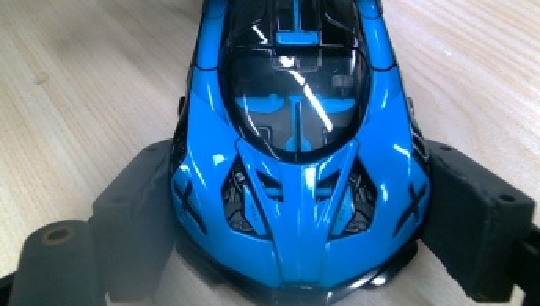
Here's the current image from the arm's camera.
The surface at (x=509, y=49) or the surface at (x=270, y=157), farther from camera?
The surface at (x=509, y=49)

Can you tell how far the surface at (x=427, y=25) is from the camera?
14 cm

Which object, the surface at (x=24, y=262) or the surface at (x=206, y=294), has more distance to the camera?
The surface at (x=206, y=294)

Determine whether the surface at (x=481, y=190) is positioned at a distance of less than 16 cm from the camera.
Yes

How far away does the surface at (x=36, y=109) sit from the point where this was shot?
12 cm

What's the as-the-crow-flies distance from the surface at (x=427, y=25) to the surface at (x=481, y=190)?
10 cm

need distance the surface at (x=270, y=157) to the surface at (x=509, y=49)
12 cm

